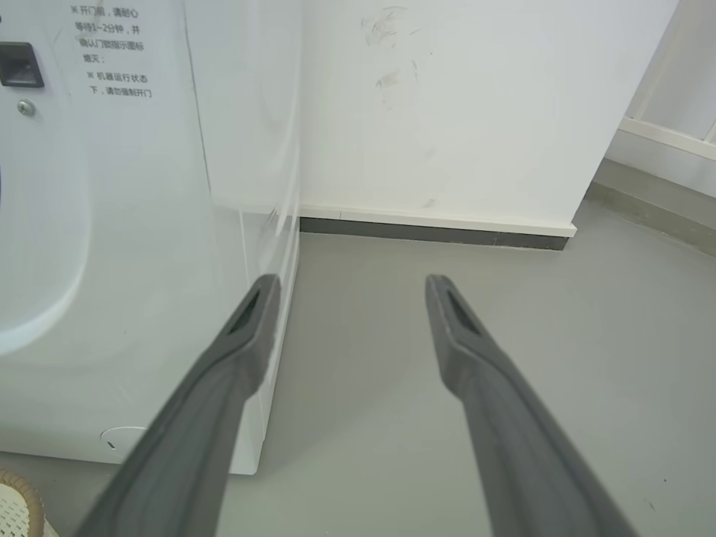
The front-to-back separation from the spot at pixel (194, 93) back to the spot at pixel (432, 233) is 29.9 inches.
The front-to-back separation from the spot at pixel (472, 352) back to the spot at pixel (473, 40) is 23.9 inches.
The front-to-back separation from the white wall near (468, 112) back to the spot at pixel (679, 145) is 15.9 inches.
